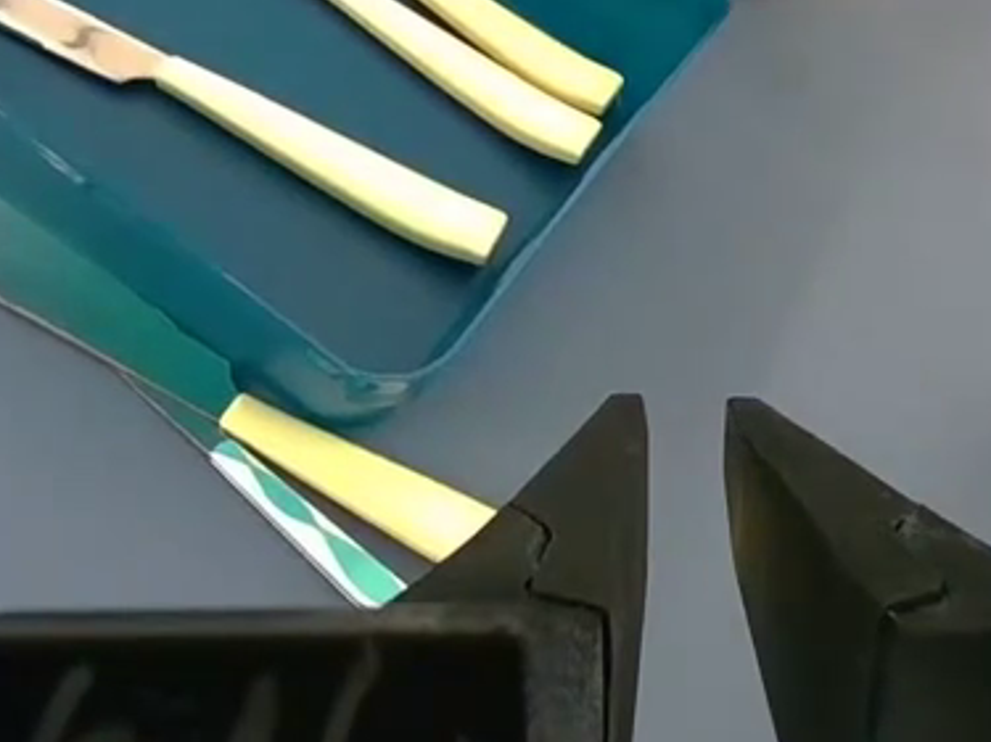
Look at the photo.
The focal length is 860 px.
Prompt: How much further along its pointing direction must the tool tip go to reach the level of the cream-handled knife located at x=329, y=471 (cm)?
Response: ~9.2 cm

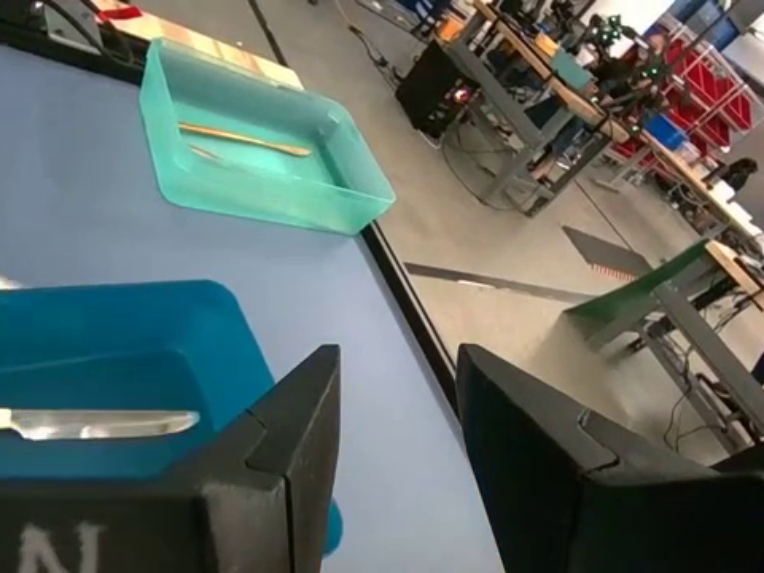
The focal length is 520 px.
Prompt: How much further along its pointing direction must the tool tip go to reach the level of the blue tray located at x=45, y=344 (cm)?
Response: ~18.5 cm

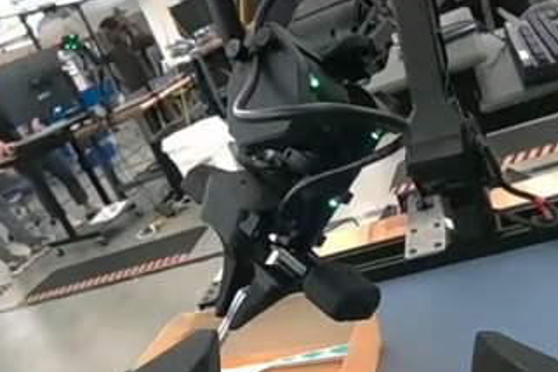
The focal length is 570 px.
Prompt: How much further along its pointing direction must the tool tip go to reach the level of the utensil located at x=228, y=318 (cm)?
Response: ~32.6 cm

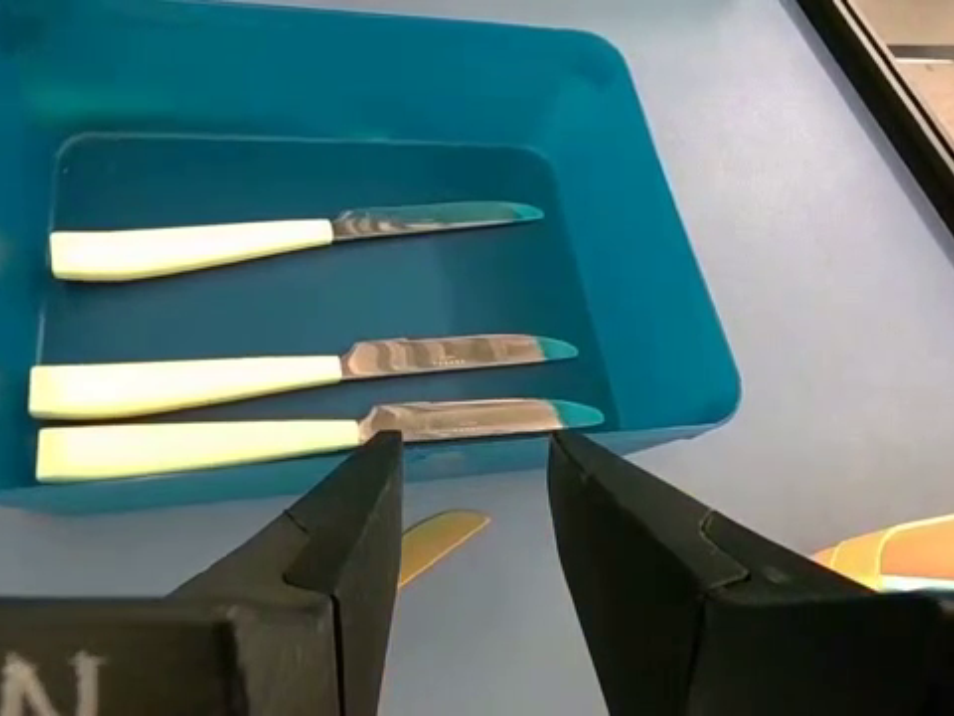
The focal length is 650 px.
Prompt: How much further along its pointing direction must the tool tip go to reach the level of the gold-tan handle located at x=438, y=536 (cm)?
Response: ~11.3 cm

